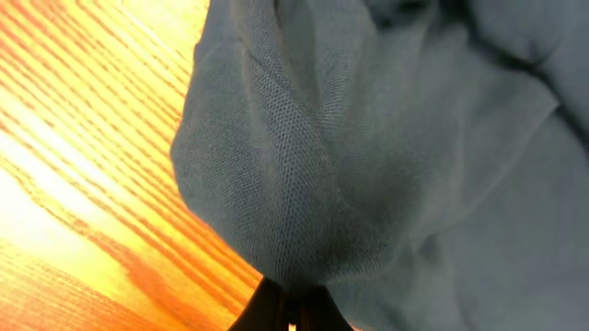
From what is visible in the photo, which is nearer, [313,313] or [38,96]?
[313,313]

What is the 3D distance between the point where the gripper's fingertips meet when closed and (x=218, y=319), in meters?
0.136

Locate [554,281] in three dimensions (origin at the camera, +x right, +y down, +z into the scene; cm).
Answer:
(20.5, 9.2, 23.4)

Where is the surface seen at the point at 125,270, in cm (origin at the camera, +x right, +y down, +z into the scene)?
(-10.7, 6.6, 18.7)

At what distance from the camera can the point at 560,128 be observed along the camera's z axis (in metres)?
0.216

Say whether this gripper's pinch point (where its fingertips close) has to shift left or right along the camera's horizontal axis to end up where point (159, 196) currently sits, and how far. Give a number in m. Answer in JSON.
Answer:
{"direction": "left", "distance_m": 0.082}

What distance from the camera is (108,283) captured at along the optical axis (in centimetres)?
18.7

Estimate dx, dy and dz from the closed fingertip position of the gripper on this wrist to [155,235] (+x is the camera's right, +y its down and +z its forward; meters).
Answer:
(-0.087, 0.010, 0.091)

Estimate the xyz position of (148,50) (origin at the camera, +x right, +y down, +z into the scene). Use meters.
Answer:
(-0.084, -0.066, 0.169)

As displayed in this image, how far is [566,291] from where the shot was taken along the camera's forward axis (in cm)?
23.5

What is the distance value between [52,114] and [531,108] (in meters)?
0.299

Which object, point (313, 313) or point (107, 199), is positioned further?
point (107, 199)

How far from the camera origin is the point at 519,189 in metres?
0.222

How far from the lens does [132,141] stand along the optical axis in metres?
0.176

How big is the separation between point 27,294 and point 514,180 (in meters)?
0.336

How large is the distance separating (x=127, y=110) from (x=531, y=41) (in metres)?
0.242

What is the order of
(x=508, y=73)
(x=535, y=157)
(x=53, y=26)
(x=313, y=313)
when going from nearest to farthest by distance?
(x=313, y=313)
(x=53, y=26)
(x=508, y=73)
(x=535, y=157)

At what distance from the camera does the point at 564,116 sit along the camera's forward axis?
21.1 cm

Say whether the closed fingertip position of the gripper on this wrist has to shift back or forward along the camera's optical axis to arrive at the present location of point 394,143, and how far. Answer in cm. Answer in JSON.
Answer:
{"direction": "forward", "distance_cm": 9.1}

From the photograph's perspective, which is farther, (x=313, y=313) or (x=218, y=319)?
(x=218, y=319)

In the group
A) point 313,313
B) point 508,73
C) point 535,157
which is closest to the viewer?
point 313,313

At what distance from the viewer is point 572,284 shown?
23.5 centimetres

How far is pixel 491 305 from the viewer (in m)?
0.229

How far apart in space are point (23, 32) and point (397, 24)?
209mm

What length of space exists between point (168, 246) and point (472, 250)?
0.213 metres

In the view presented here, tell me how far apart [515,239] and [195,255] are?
235mm

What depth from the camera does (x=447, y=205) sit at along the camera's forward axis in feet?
0.666
